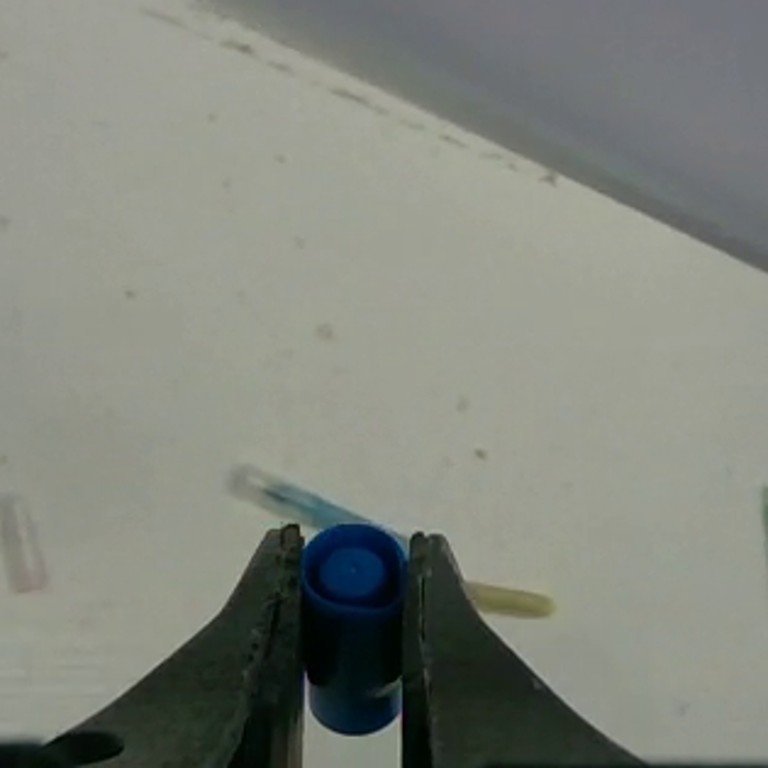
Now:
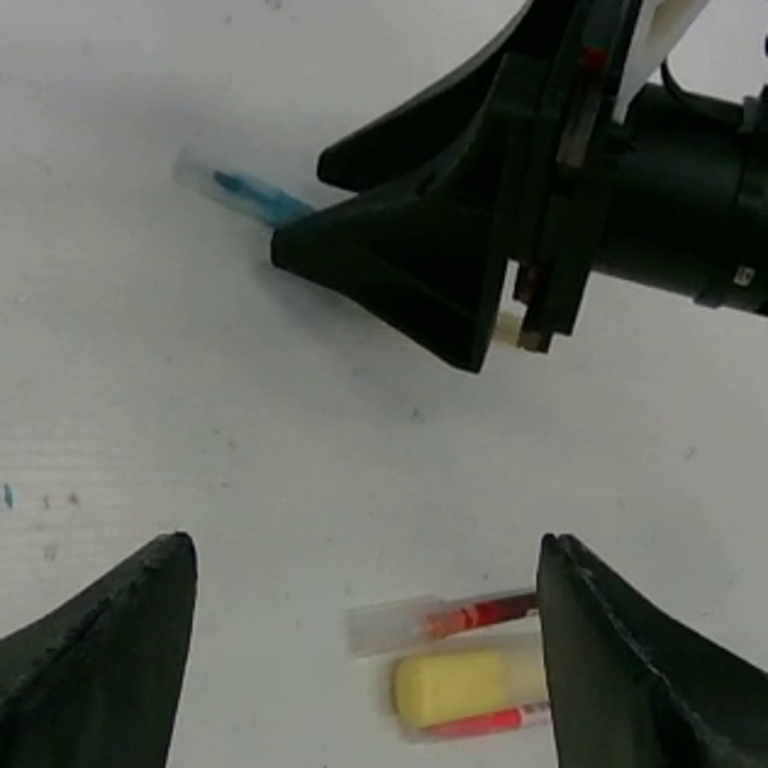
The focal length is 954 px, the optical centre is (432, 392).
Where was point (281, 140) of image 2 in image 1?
[323, 453]
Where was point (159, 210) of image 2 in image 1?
[220, 520]
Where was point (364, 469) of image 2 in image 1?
[375, 737]
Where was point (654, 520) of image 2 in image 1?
out of view
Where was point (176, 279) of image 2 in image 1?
[230, 577]
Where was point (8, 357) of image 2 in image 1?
[92, 650]
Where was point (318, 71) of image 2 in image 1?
[358, 390]
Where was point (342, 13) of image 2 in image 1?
[382, 338]
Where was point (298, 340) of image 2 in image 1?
hidden
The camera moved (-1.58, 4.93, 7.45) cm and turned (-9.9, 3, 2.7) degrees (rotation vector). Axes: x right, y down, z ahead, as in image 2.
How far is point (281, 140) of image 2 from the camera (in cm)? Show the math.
Match in image 1: (323, 453)
Lens distortion: small
With the camera's turn undone = (323, 453) rotated by (9.9, -3, -2.7) degrees = (271, 294)
Parallax in y = 294 - 140 = 154 px
Pixels from centre = 294 - 392 = -98 px
Depth = (focal length × move down - pixels from centre × move ahead) / parallax = (954 × 4.93 - (-98) × 7.45) / 154 = (4703.22 - (-730.1)) / 154 = 5433.32 / 154 = 35.3 cm
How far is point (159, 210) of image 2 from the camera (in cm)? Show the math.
Match in image 1: (220, 520)
Lens distortion: small
With the camera's turn undone = (220, 520) rotated by (9.9, -3, -2.7) degrees = (171, 366)
Parallax in y = 366 - 210 = 156 px
Pixels from centre = 366 - 392 = -26 px
Depth = (focal length × move down - pixels from centre × move ahead) / parallax = (954 × 4.93 - (-26) × 7.45) / 156 = (4703.22 - (-193.7)) / 156 = 4896.92 / 156 = 31.4 cm
